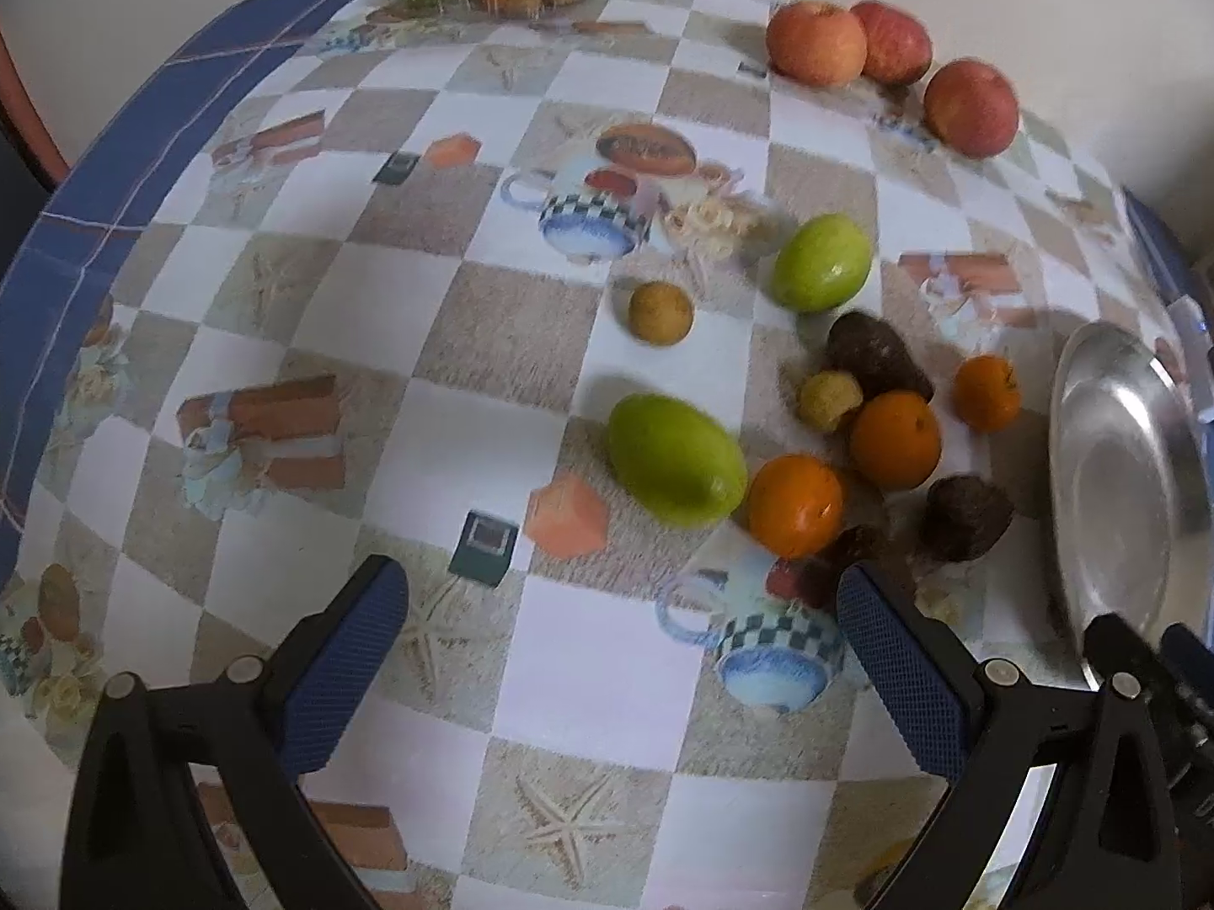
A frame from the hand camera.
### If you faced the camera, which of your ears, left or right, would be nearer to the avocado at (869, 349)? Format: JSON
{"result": "left"}

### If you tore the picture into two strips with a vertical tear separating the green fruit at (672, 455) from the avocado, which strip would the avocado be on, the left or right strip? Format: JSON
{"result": "right"}

